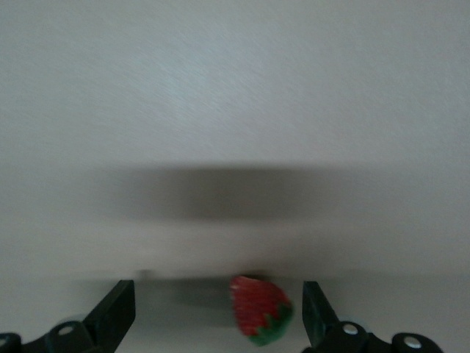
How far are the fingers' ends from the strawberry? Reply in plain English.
3.3 cm from the fingertips.
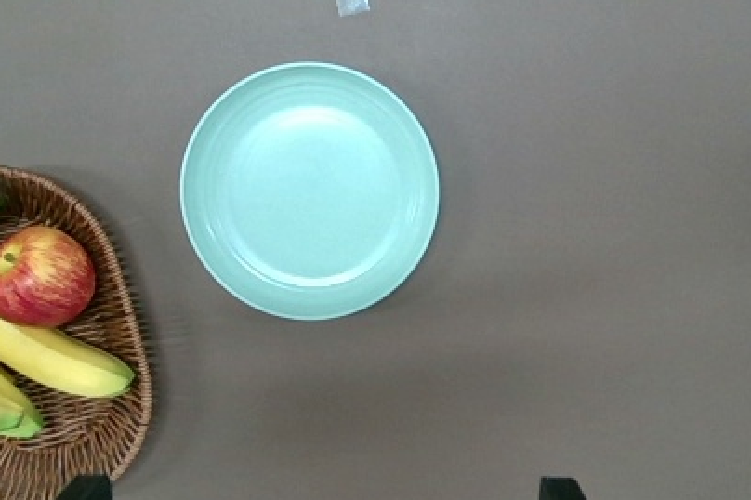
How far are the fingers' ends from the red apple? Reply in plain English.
41.1 cm from the fingertips.
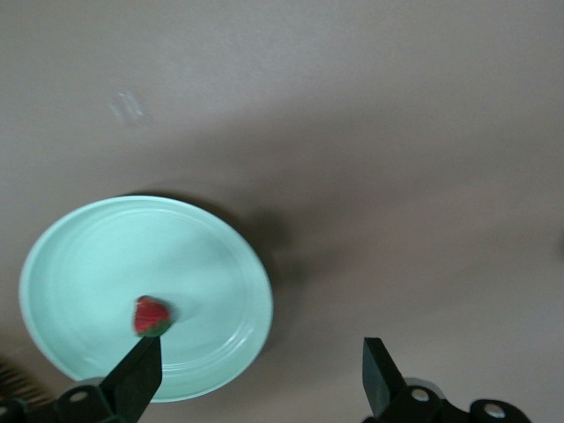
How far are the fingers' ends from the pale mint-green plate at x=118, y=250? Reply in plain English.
17.9 cm from the fingertips.
